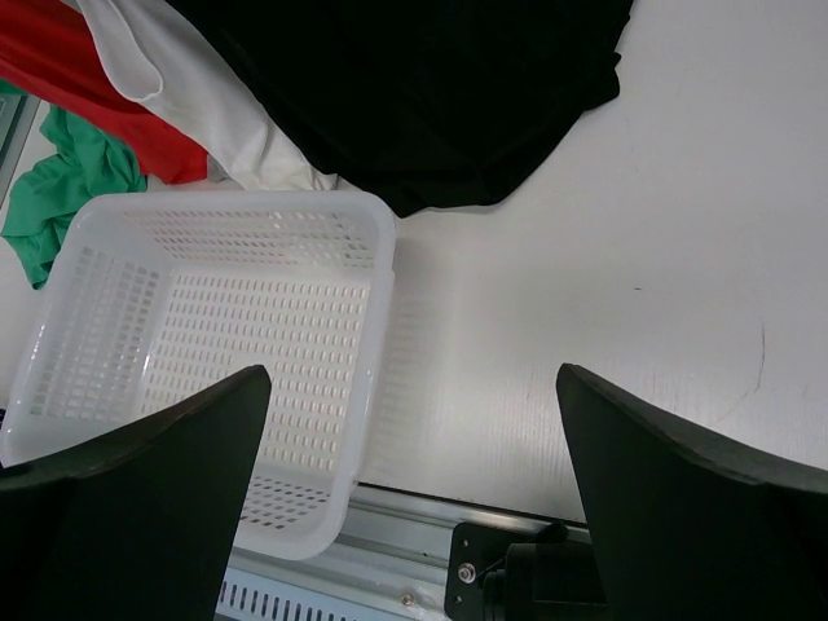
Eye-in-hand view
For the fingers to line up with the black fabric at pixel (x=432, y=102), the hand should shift 0.017 m right.
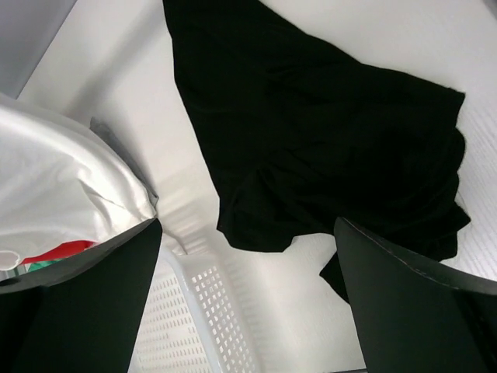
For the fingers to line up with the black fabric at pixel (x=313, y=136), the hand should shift 0.068 m right.
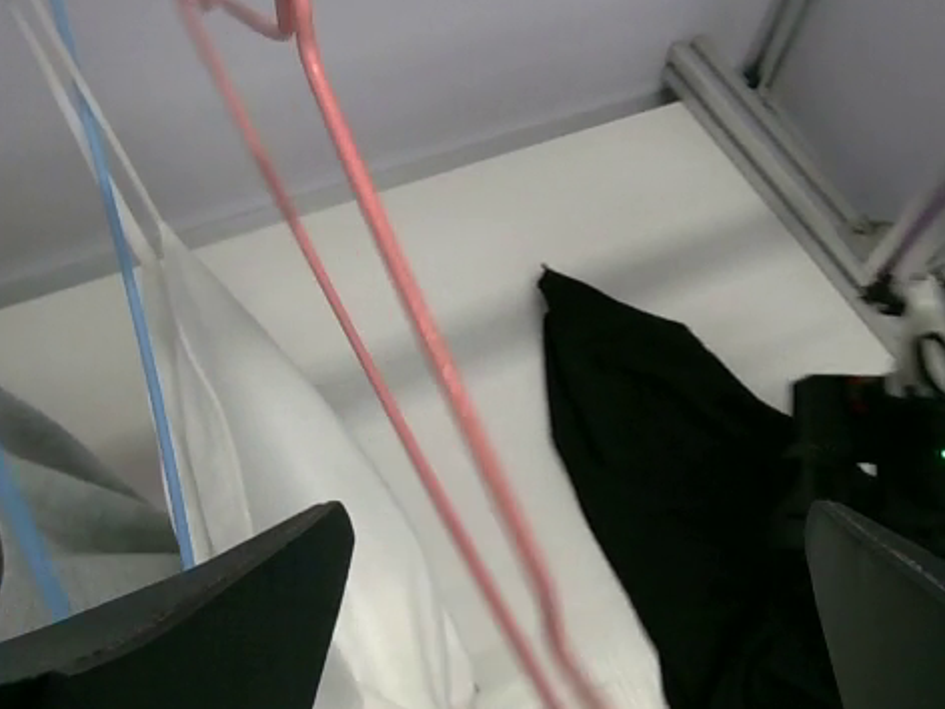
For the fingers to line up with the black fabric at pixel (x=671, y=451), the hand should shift 0.066 m right.
